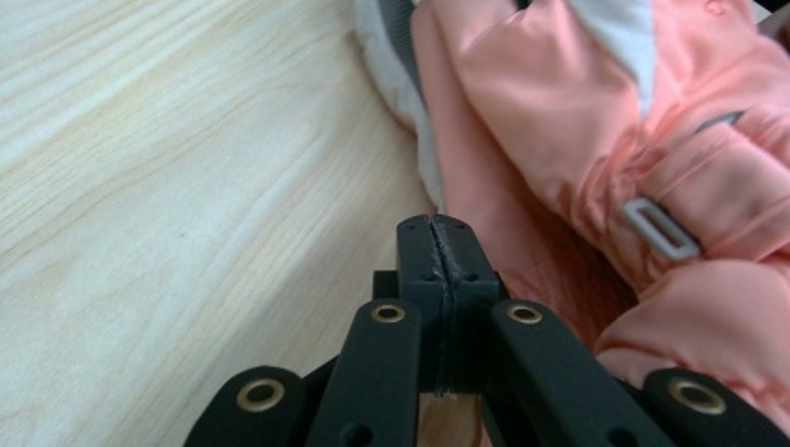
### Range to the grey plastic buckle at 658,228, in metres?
0.098 metres

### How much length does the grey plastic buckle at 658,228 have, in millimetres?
18 millimetres

